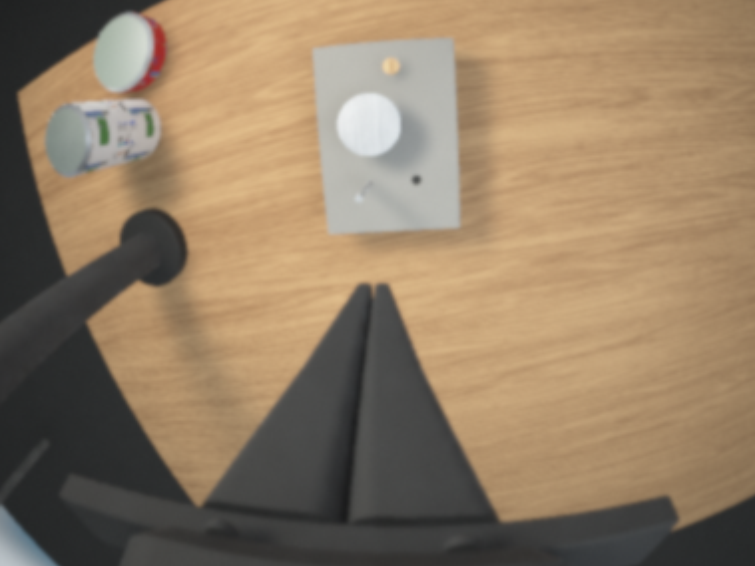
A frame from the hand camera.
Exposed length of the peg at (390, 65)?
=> about 0.009 m
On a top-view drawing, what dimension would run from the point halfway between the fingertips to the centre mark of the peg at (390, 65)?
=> about 0.095 m
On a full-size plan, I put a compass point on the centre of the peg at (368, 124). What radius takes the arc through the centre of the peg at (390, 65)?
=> about 0.051 m
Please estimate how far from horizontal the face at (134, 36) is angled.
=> about 1 deg
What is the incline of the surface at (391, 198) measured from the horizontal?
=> about 0 deg
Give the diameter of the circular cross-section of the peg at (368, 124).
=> about 0.049 m
